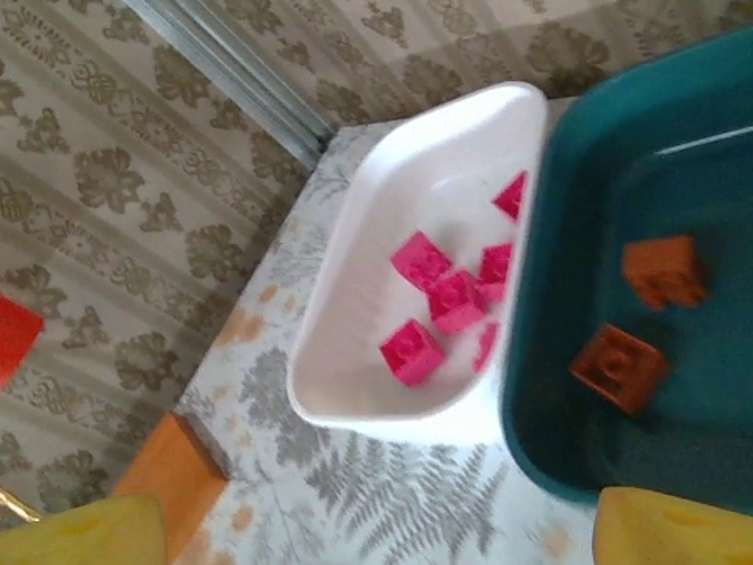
Sorting the magenta pink plastic block at (410,352) and the pink lego at (421,262) by pixel row counted from the top, smallest first, which ends up first in the list: the pink lego at (421,262) or the magenta pink plastic block at (410,352)?
The pink lego
Scanning the photo from top to bottom, which of the pink lego at (421,262) or the magenta pink plastic block at (410,352) would you reach first?
The pink lego
Suppose the arm on whichever side of the frame is closer handles the dark teal tray at (728,141). Is that the left-side arm?
No
